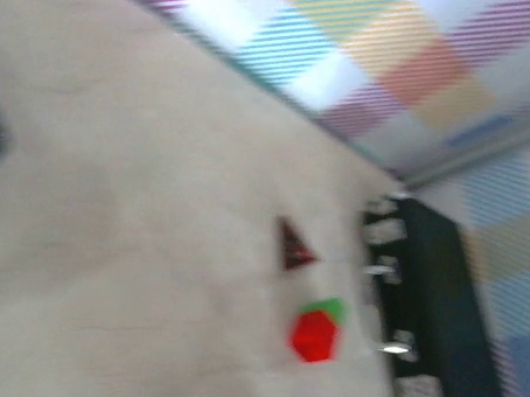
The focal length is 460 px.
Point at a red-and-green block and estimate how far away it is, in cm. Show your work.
Position in the image: (316, 332)
Opposite edges: (309, 361), (324, 301)
Size in the image = sqrt((324 - 309)^2 + (361 - 301)^2) = 62 px
Physical size ≈ 6.0 cm
Distance = focal length * physical size / size in the image = 460 * 6.0 / 62 = 44.5 cm
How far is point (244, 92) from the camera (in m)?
0.521
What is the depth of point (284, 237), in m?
0.483
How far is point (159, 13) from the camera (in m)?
0.470
